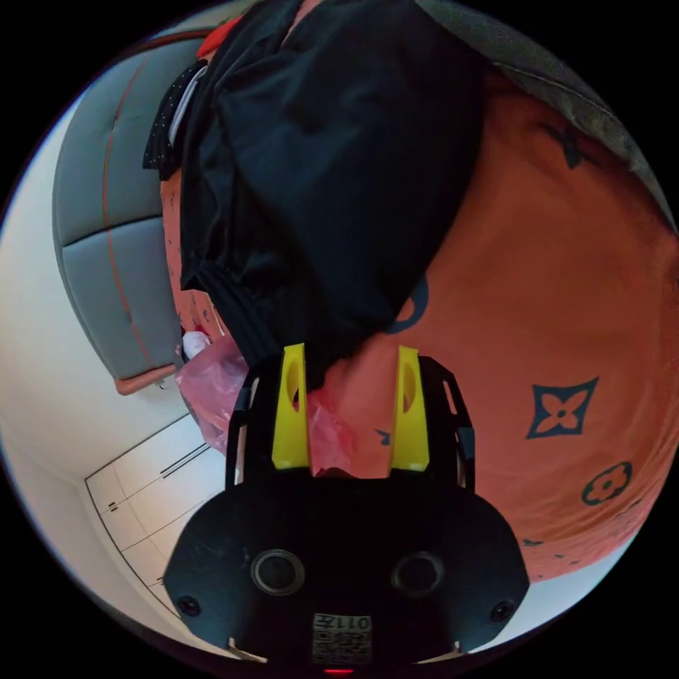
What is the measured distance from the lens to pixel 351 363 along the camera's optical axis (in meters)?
0.180

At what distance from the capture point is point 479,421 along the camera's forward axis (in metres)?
0.121

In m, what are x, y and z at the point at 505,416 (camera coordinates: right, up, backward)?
(0.115, -0.050, -0.107)

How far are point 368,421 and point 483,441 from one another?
11.3 centimetres

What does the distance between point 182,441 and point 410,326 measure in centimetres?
249.2

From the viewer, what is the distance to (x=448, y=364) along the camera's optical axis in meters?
0.124

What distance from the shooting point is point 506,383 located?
0.329 ft

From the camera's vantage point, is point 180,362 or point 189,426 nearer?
point 180,362

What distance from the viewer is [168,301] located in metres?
0.778

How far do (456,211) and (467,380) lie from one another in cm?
10.5

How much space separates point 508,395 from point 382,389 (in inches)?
3.98

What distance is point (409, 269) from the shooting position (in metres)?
0.112

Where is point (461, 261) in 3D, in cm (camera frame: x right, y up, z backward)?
(6.5, 4.6, -9.3)

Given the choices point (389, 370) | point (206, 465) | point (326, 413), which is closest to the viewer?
point (389, 370)

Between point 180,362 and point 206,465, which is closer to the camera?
point 180,362

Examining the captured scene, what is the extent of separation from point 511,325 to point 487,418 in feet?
0.233

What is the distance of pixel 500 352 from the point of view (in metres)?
0.097

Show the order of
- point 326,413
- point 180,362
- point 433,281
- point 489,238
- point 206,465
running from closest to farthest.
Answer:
point 489,238
point 433,281
point 326,413
point 180,362
point 206,465

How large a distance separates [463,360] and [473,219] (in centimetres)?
8.5

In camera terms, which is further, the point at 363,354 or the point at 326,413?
the point at 326,413

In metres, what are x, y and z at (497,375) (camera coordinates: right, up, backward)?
(0.099, -0.020, -0.103)

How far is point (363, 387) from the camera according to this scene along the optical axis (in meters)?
0.184

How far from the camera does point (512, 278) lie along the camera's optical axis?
7.8 cm
